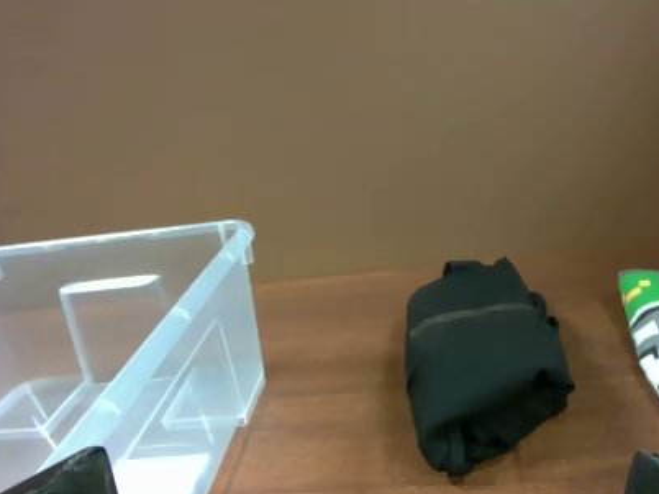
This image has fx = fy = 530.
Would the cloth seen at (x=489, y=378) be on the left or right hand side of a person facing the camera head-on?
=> left
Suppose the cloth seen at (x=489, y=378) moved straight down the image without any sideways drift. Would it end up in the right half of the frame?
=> yes
